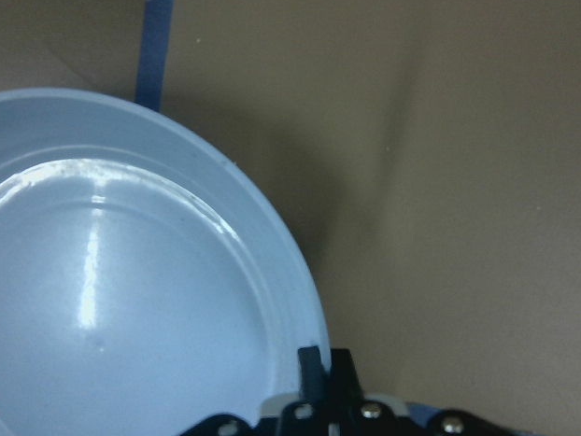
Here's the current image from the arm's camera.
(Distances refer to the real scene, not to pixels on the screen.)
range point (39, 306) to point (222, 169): 94 mm
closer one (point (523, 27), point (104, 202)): Point (523, 27)
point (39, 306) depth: 174 mm
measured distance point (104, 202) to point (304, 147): 80 mm
